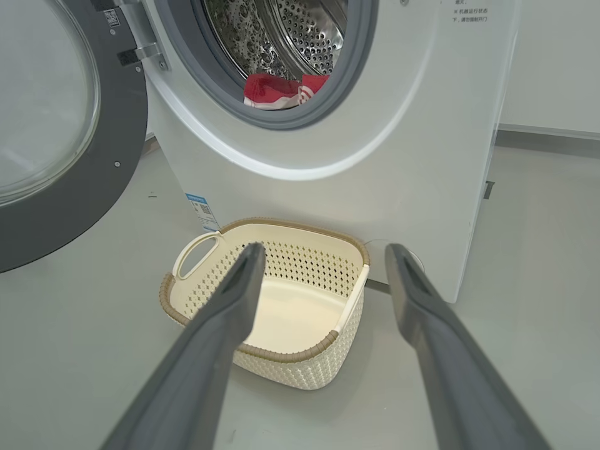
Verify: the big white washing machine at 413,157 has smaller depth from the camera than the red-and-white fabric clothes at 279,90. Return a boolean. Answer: True
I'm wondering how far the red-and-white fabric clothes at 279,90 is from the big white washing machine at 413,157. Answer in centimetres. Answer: 25.2 cm
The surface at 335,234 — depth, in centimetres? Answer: 48.4 cm
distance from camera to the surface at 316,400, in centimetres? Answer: 39.6 cm
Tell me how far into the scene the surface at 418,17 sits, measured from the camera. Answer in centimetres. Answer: 30.1 cm
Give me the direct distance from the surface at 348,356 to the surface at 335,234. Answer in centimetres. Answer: 18.7 cm
